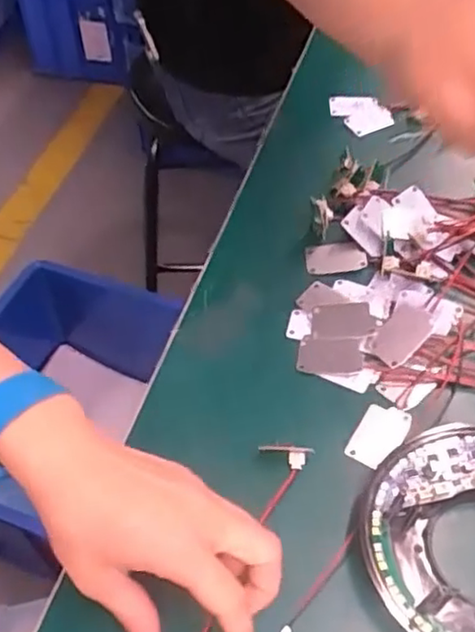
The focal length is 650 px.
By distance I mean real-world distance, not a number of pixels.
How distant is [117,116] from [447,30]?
1.242m

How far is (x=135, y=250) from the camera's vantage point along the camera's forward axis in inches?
66.55

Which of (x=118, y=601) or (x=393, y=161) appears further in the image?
(x=393, y=161)

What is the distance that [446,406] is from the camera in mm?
392

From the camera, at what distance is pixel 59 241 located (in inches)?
67.86

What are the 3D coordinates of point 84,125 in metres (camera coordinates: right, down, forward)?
(-0.355, -0.434, 1.557)

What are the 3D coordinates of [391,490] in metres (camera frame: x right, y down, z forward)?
(0.081, 0.093, 0.339)

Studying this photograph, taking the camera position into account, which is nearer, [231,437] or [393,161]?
[231,437]

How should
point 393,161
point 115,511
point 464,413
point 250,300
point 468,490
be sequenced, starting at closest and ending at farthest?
point 115,511, point 468,490, point 464,413, point 250,300, point 393,161

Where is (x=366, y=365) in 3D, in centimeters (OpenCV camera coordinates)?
(7.9, 3.2, 40.3)

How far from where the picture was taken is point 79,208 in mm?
1662

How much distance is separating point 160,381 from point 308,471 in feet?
0.345

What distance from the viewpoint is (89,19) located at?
66.31 inches

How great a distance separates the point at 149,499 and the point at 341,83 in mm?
417

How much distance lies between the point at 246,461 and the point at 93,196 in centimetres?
136.7

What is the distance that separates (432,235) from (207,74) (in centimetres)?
102.6

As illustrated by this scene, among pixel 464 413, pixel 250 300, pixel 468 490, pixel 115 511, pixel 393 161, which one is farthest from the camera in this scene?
pixel 393 161

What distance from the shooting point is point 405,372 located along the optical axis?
15.70 inches

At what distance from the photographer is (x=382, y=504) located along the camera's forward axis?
336mm

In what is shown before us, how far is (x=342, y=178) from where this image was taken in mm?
504

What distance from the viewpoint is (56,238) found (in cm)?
172.4

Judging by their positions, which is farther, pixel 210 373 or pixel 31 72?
pixel 31 72

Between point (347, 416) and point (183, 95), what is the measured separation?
2.150 feet
